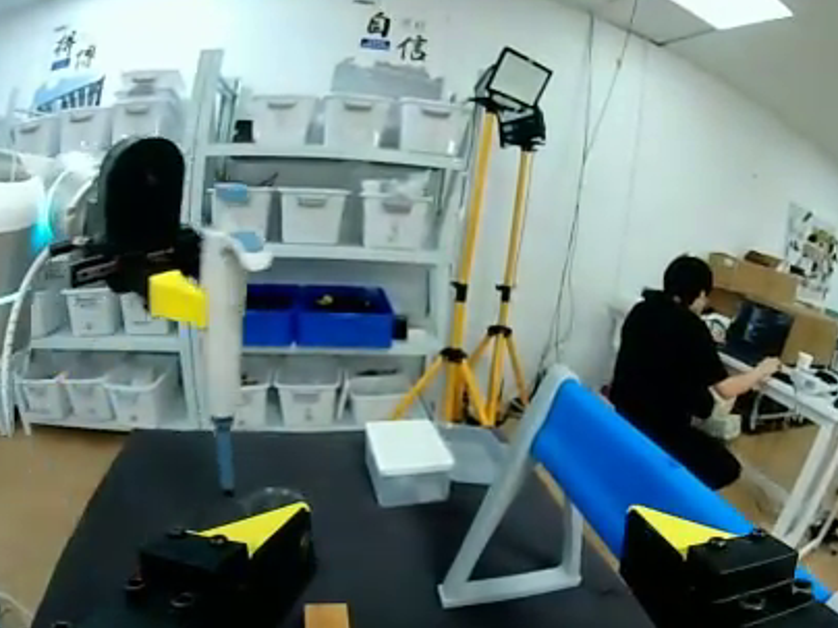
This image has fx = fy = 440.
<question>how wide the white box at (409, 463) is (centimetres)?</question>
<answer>11.4 centimetres</answer>
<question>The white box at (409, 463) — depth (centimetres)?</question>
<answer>56.6 centimetres</answer>
